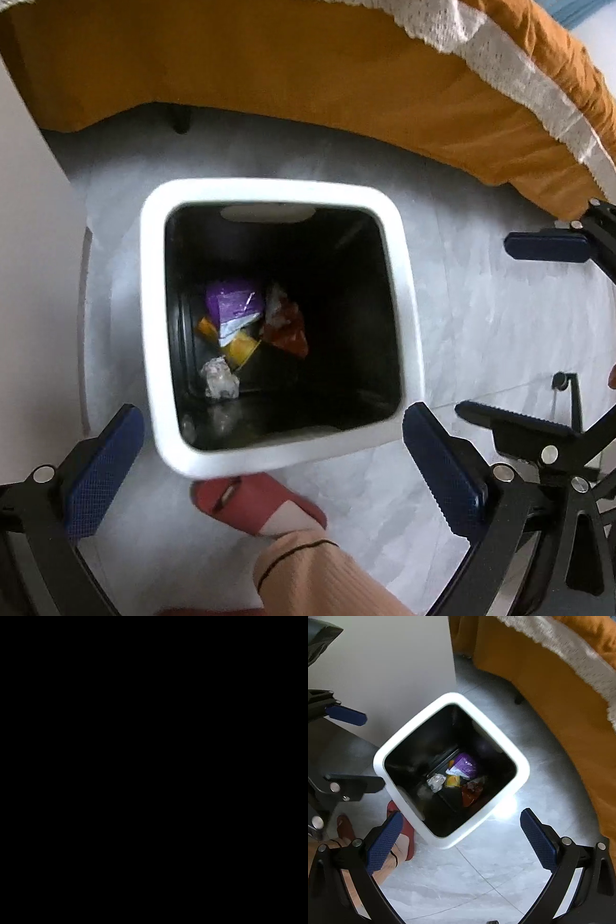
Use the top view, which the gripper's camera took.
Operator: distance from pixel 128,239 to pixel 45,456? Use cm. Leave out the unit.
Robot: 36.8
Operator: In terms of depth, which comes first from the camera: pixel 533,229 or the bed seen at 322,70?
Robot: bed seen at 322,70
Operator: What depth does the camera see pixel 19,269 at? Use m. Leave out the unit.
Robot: 0.188
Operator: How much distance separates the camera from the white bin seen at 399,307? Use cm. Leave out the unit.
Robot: 25.5
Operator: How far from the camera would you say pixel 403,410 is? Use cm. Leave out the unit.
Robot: 24.4
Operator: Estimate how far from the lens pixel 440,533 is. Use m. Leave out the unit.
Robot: 0.590
